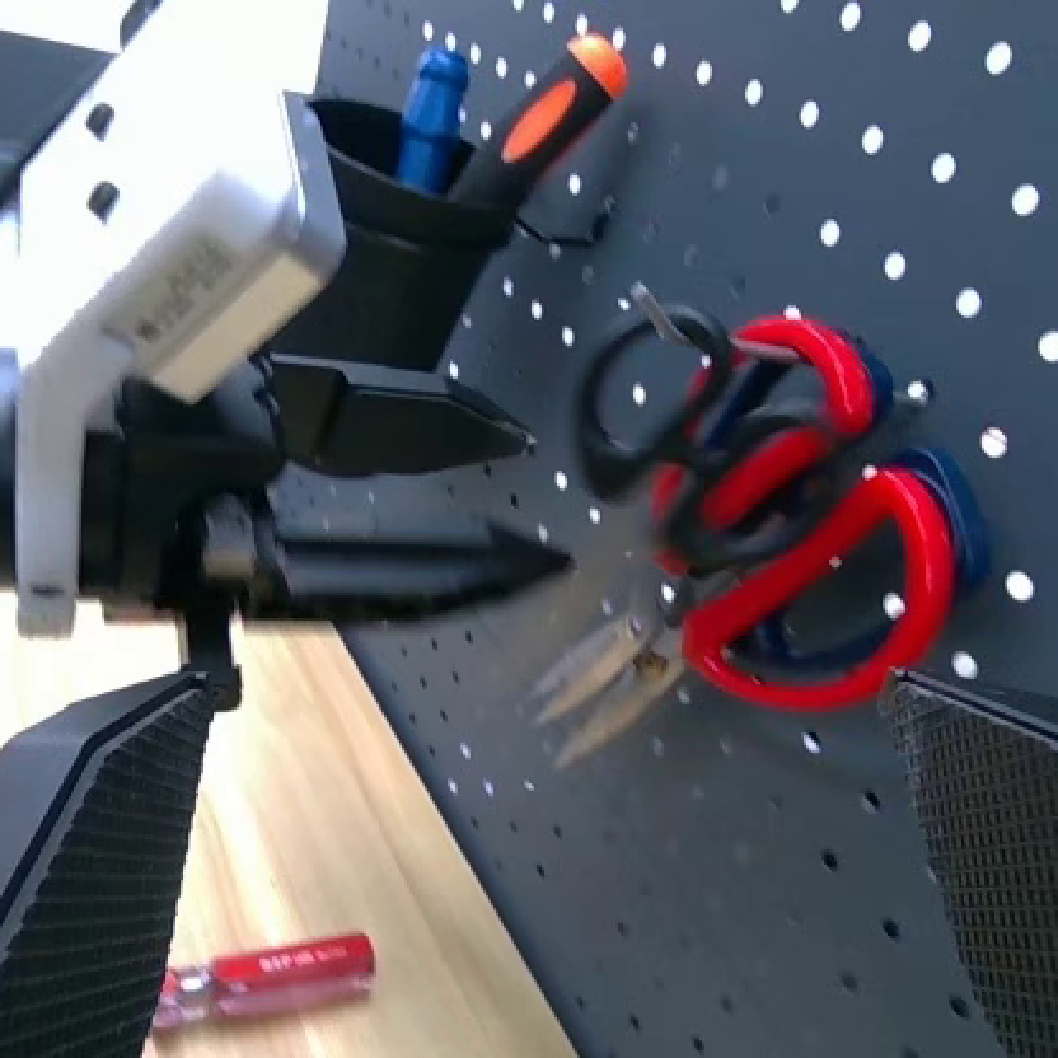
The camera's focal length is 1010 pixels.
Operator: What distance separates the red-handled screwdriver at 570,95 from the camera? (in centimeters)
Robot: 29.1 cm.
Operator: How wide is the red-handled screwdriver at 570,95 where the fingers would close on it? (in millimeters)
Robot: 19 mm.
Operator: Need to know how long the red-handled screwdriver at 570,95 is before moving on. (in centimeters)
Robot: 5.8 cm.
